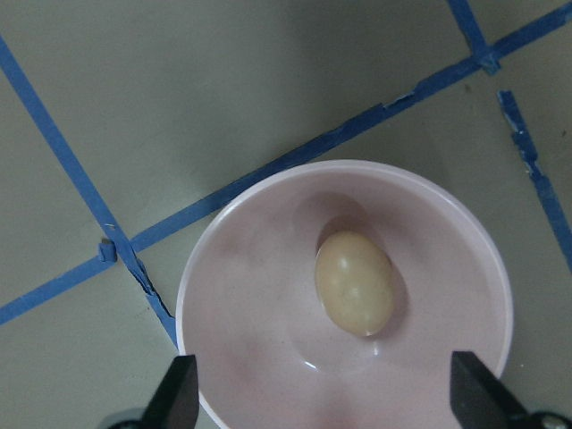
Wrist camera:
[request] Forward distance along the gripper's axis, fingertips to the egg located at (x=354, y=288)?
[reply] 54 millimetres from the fingertips.
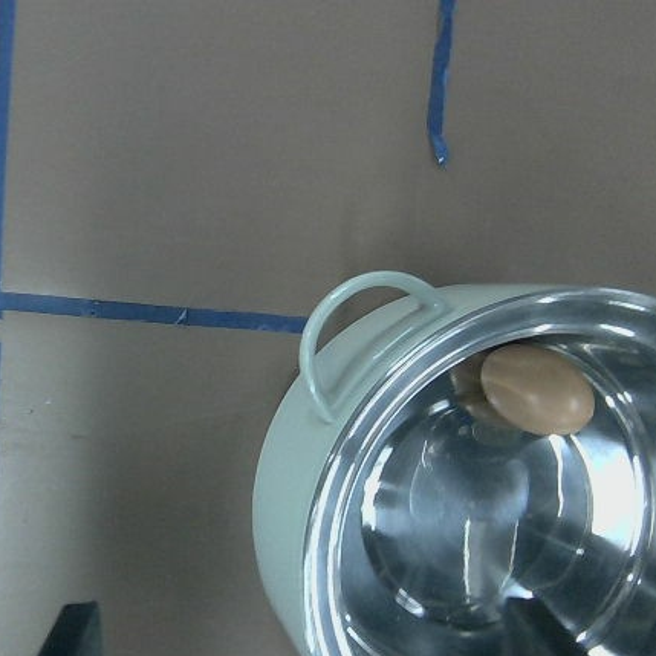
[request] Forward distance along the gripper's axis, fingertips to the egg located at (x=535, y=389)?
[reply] 213 millimetres from the fingertips.
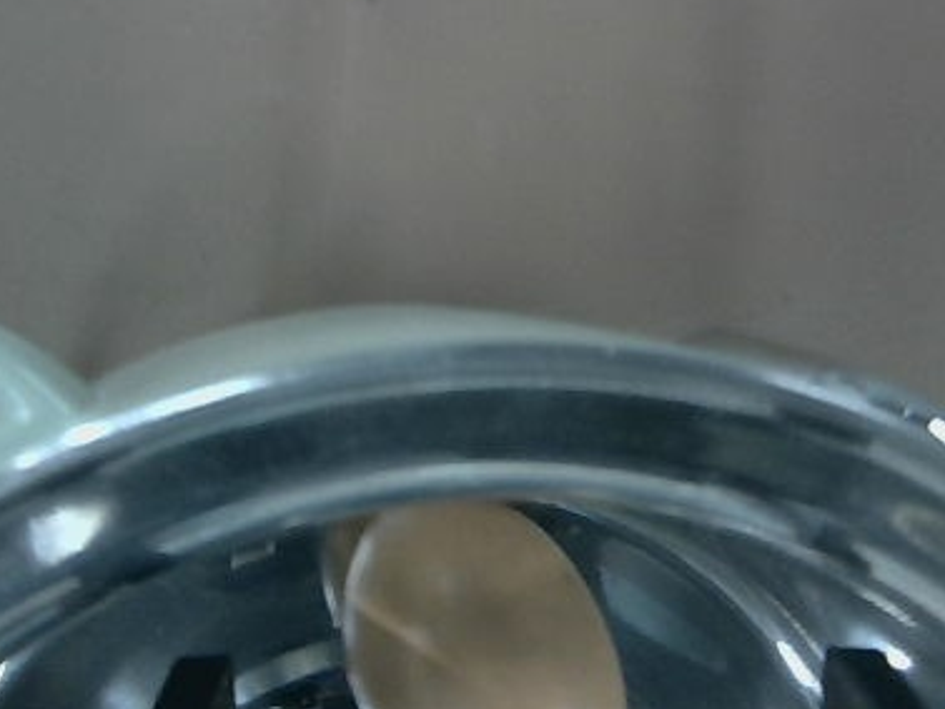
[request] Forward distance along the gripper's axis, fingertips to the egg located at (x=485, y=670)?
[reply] 32 millimetres from the fingertips.
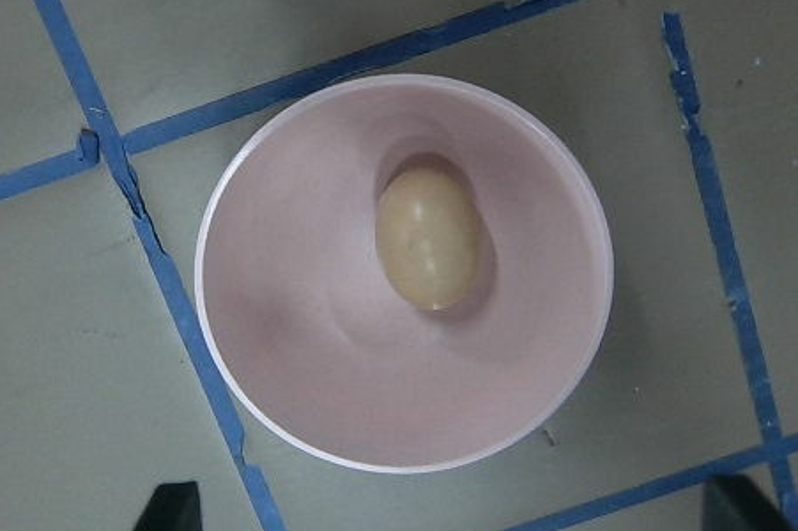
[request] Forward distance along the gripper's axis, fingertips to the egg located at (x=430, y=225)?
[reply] 164 millimetres from the fingertips.
